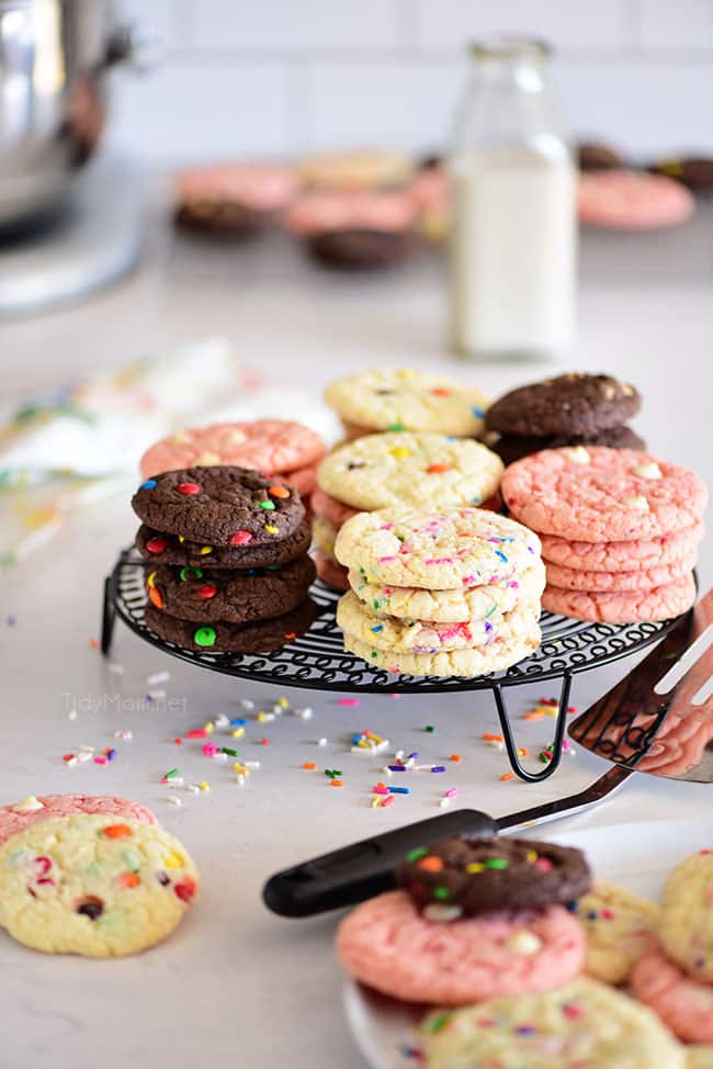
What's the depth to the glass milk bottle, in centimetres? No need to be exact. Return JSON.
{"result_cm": 111}
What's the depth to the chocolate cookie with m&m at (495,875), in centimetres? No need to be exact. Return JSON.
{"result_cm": 61}
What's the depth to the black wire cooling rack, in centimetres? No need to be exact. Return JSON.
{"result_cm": 75}
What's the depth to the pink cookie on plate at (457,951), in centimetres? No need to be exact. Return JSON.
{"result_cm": 60}
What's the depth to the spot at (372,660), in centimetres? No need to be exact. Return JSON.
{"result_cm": 73}
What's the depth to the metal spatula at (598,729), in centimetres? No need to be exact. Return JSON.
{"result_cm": 76}
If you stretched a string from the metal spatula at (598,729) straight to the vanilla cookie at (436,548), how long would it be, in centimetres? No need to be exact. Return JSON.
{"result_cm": 9}
